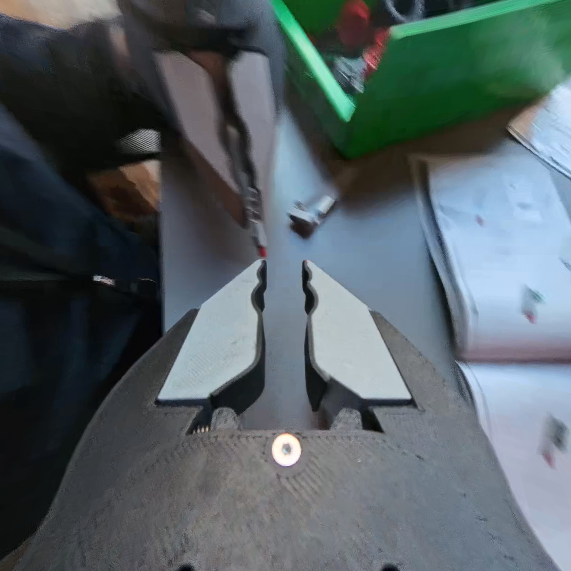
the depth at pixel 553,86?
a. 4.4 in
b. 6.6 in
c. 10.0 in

c

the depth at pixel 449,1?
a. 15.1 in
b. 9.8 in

b

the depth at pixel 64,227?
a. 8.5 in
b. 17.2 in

a

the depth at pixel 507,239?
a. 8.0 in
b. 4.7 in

a

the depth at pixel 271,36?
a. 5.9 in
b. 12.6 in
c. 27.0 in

a

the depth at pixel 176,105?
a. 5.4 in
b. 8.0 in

a

